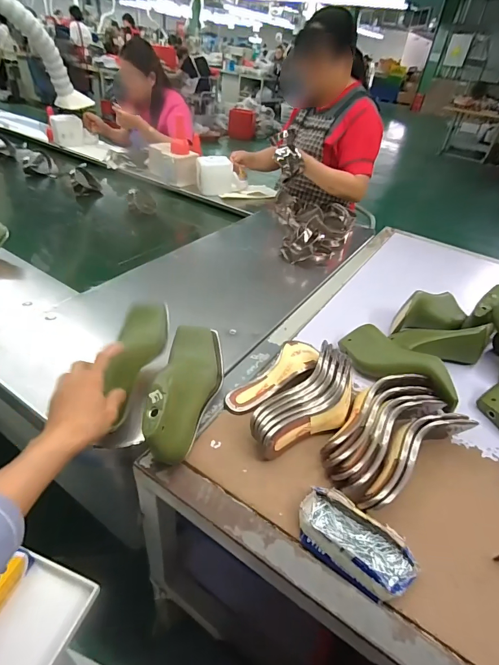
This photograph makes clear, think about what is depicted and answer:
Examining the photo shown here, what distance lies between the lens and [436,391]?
583 millimetres

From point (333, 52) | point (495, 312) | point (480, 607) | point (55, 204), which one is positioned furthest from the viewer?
point (55, 204)

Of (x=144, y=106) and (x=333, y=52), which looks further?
(x=144, y=106)

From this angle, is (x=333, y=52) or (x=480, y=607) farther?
(x=333, y=52)

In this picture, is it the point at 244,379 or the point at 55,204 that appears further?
the point at 55,204

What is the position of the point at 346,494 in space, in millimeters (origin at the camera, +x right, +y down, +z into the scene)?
(123, 205, 464)

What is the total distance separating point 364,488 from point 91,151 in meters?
1.75

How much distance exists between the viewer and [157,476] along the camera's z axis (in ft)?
1.57

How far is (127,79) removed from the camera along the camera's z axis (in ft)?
5.45

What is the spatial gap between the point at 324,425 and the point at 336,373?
0.08 metres

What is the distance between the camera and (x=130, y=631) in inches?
34.61

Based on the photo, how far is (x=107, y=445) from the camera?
51.6cm

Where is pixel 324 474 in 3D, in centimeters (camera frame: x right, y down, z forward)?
(10.3, 19.6, 50.4)

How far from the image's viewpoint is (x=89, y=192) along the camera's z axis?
1.34 meters

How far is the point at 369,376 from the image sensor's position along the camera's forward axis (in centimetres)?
66.8

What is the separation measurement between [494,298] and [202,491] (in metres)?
0.71

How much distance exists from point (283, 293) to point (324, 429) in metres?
0.51

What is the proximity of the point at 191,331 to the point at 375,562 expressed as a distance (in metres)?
0.41

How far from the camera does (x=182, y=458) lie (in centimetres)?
49.6

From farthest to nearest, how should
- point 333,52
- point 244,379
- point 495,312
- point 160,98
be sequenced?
point 160,98
point 333,52
point 495,312
point 244,379

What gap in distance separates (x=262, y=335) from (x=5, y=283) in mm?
608

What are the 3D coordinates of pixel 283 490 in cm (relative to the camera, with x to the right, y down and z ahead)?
(4.5, 20.8, 48.0)

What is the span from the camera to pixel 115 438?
1.720 ft
